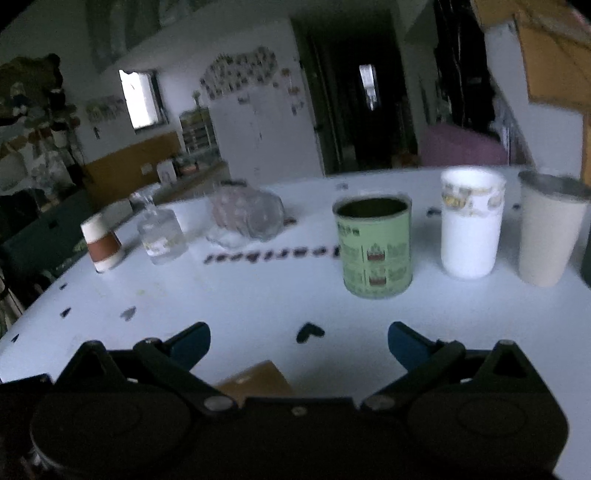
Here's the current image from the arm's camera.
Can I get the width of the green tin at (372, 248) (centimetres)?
6.3
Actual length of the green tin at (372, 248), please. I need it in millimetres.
100
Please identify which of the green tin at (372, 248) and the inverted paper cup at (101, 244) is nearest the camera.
green tin
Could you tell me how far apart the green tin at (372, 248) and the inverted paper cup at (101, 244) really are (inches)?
19.1
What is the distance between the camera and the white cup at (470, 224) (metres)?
0.195
